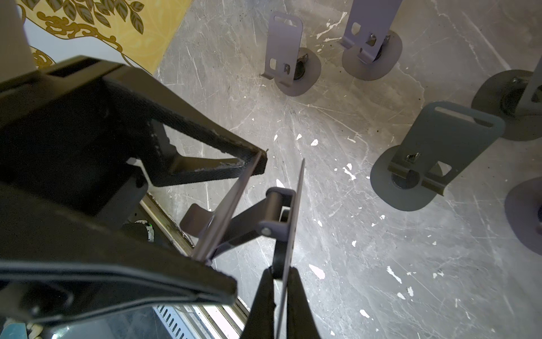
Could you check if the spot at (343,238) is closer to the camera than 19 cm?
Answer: no
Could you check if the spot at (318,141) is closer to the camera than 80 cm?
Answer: yes
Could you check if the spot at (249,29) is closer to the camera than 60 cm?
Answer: yes
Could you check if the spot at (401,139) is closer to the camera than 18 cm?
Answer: no
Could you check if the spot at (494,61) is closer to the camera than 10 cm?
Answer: no
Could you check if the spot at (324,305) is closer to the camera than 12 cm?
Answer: no
